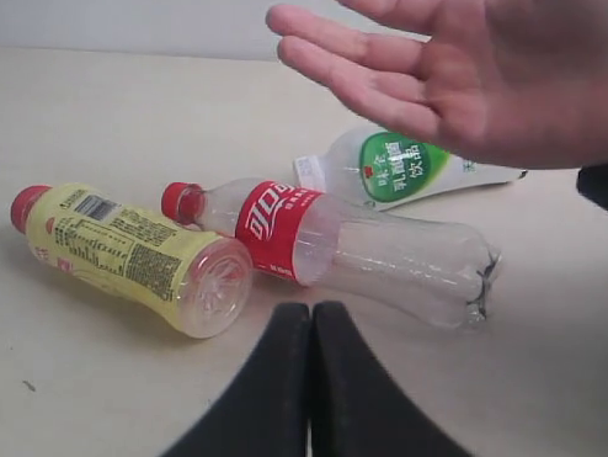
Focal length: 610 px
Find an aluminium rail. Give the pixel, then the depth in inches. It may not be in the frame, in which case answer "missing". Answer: missing
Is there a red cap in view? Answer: yes
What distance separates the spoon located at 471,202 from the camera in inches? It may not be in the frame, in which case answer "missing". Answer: missing
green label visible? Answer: yes
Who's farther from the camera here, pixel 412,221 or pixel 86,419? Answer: pixel 412,221
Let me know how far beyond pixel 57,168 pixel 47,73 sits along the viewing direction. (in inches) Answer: 8 in
